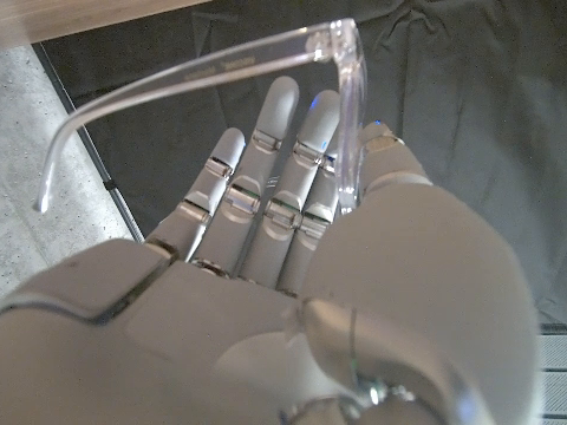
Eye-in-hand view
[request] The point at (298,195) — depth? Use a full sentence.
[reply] Along the camera's viewing axis, the point at (298,195) is 0.122 m out.
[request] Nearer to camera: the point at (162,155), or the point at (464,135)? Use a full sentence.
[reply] Checking the point at (162,155) against the point at (464,135), the one with less depth is the point at (464,135).
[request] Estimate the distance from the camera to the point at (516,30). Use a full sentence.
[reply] Measured from the camera, the point at (516,30) is 0.481 m away.
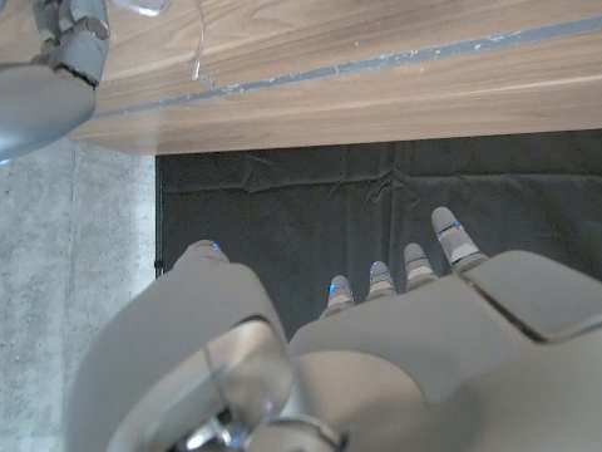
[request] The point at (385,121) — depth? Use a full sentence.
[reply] Along the camera's viewing axis, the point at (385,121) is 0.456 m out.
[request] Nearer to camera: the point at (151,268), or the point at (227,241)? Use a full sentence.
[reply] Checking the point at (151,268) against the point at (227,241), the one with less depth is the point at (227,241).
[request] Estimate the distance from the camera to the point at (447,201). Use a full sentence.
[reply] Measured from the camera, the point at (447,201) is 0.484 m away.
